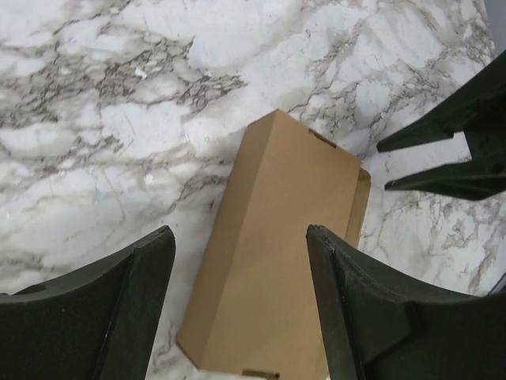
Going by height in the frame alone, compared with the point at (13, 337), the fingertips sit higher.
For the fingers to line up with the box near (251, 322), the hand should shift 0.4 centimetres right.
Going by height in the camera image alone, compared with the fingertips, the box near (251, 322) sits lower.
